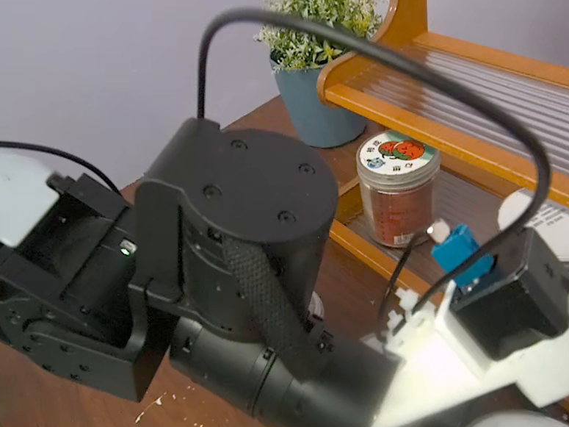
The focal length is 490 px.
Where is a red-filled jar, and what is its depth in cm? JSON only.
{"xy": [399, 166], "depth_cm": 47.6}
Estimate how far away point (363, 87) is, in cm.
47.9
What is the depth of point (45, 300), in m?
0.209
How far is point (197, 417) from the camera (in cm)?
46.7
